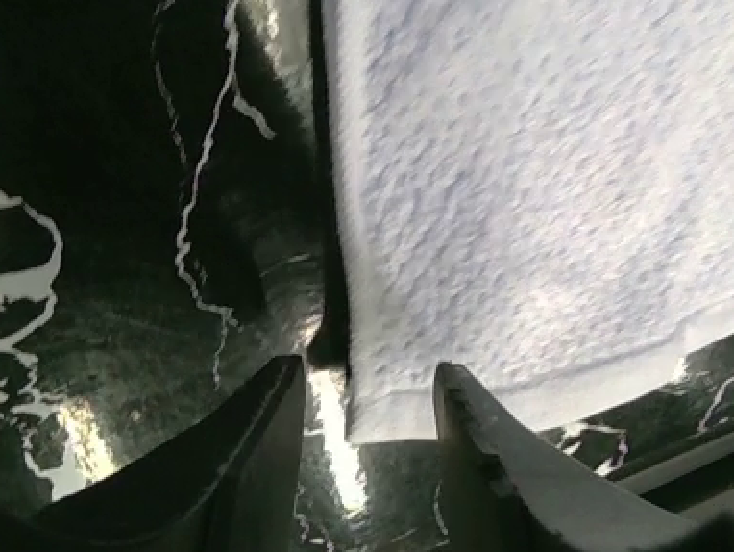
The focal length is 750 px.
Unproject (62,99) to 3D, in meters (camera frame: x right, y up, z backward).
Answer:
(-0.048, 0.028, -0.118)

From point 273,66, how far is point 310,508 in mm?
118

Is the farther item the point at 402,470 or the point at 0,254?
the point at 402,470

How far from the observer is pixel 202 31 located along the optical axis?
0.393 ft

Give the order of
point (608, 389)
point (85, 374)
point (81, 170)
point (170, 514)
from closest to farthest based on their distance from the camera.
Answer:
point (170, 514) → point (81, 170) → point (85, 374) → point (608, 389)

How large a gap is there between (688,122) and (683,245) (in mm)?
31

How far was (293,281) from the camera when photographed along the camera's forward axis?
0.15 meters

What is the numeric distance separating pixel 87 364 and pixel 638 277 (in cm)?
12.4

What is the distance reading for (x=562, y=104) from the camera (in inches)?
5.90

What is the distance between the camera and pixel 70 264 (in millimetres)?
133

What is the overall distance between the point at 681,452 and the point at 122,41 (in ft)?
0.72

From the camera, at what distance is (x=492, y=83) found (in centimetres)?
14.2

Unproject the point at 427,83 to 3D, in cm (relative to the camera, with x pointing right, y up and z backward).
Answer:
(1.1, 3.5, -13.8)

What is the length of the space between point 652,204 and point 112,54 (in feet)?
0.39

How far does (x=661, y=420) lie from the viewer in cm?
23.5

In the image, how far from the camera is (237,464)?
0.09 m

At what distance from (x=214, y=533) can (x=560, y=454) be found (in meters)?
0.04

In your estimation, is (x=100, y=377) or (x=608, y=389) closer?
(x=100, y=377)

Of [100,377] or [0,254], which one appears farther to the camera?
[100,377]

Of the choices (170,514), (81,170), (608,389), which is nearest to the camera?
(170,514)

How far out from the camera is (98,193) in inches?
5.04

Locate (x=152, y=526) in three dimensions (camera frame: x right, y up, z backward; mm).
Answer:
(-19, -22, -67)

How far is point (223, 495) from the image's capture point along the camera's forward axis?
0.09 meters
